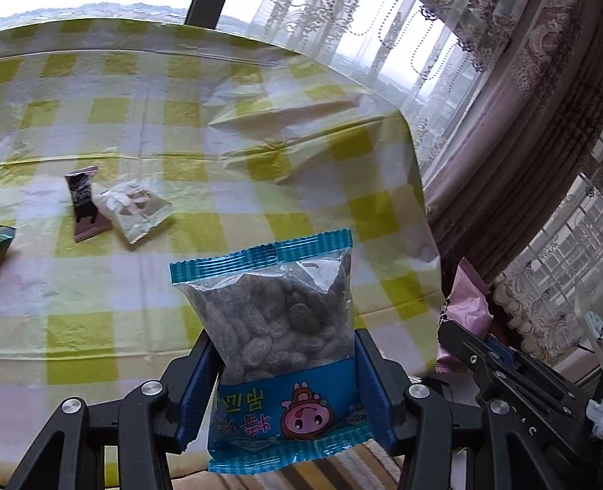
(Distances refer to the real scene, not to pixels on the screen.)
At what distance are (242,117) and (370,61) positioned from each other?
0.524 meters

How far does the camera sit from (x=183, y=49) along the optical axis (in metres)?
0.401

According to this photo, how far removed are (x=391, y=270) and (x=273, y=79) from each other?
38.1 centimetres

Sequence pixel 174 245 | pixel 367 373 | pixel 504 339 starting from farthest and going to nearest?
1. pixel 504 339
2. pixel 174 245
3. pixel 367 373

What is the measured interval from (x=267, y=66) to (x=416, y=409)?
0.572m

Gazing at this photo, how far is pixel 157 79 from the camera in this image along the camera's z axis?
0.368 meters

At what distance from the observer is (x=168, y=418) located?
6.5cm

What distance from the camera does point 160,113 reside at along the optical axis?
1.162 feet

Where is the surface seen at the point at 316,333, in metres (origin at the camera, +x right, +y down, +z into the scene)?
(0.006, 0.033, 0.105)

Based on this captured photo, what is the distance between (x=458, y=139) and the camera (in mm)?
1018

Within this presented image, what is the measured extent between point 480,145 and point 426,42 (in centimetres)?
42.0

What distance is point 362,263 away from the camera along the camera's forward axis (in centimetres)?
34.4

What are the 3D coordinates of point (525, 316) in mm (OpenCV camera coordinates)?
(1385, 412, 1351)

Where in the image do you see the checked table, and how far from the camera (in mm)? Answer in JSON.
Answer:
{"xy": [110, 158], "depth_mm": 286}

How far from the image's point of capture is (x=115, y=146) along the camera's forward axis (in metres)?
0.298

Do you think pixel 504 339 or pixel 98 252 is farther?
pixel 504 339

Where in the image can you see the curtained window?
(384, 4)

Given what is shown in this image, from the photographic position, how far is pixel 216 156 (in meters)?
0.367

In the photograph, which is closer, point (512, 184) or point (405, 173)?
point (405, 173)
